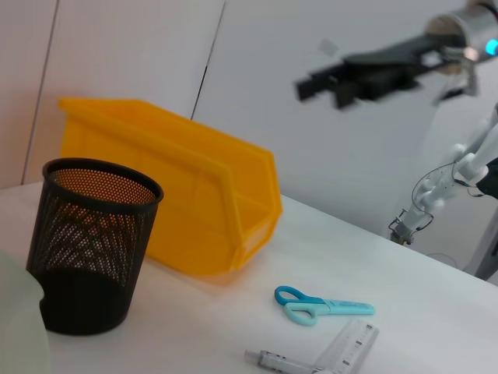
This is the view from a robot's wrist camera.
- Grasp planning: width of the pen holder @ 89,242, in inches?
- 2.9in
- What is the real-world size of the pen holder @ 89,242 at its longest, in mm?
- 127mm
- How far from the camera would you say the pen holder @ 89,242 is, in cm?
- 31.0cm
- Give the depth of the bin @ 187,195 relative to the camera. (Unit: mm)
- 426mm
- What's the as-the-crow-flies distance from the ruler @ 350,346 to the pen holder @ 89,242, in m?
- 0.245m
